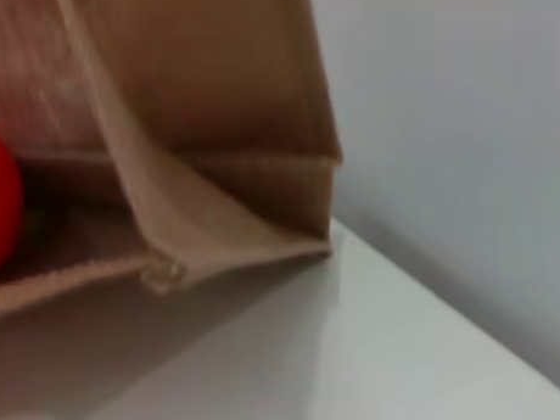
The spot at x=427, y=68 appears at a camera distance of 38 centimeters.
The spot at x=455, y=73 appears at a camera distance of 36 centimeters.
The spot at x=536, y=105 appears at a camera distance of 33 centimeters.
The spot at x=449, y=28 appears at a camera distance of 36 centimeters.
